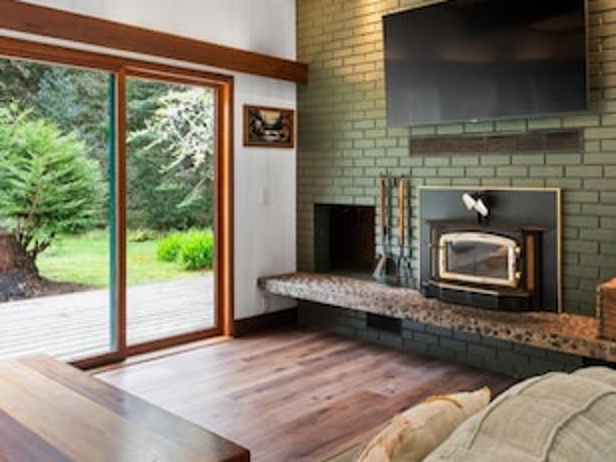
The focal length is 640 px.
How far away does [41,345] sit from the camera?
3980 millimetres

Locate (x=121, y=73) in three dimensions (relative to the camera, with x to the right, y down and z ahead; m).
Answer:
(-1.23, -1.05, 4.20)

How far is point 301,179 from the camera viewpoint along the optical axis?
527 cm

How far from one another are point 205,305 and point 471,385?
2041mm

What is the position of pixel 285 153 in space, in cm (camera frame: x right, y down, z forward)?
(-19, -64, 516)

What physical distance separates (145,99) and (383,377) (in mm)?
2438

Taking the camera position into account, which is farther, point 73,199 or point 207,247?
point 207,247

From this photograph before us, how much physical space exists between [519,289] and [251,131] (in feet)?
7.58

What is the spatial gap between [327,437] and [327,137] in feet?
8.52

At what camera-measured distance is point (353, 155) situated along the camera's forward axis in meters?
4.84

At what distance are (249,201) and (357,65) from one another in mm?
1314

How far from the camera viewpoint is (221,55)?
4.55m

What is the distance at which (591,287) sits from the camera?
3612 mm

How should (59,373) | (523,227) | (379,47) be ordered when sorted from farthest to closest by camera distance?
(379,47)
(523,227)
(59,373)

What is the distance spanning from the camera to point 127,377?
12.9 feet

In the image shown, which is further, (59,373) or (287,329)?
(287,329)

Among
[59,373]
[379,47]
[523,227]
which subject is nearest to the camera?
[59,373]

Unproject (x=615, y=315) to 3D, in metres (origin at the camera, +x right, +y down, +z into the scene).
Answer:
(1.47, 0.40, 3.08)

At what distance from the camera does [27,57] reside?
3790 millimetres

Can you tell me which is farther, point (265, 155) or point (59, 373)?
point (265, 155)

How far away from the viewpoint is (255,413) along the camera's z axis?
3.38 m

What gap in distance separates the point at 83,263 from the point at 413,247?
2207 mm

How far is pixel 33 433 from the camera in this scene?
205 centimetres
